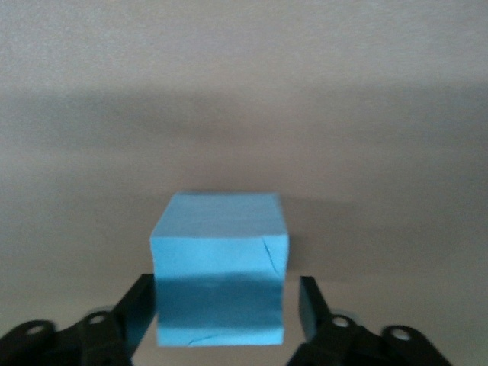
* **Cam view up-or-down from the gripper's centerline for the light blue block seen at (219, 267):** up
